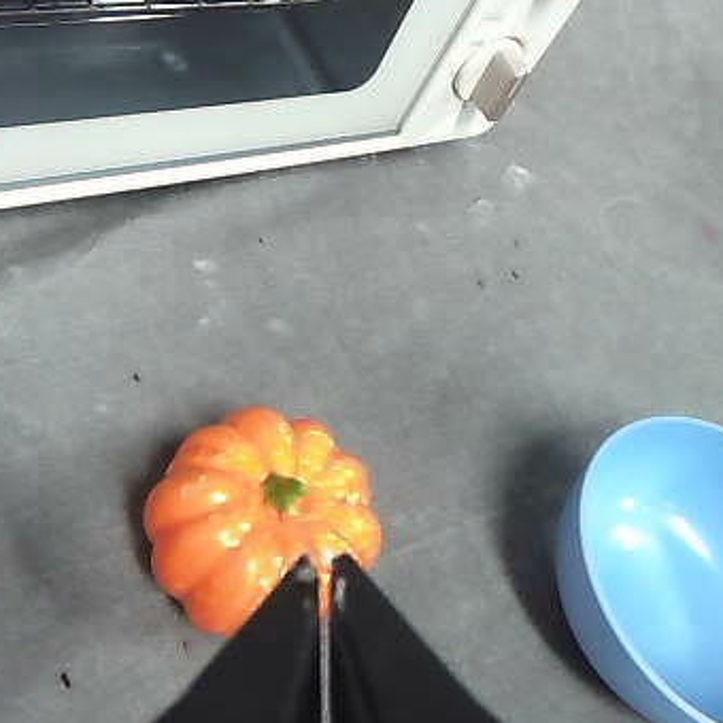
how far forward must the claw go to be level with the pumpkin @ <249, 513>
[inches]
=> ~7.4 in
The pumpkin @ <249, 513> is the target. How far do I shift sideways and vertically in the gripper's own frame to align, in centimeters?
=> 2.8 cm left, 9.7 cm down
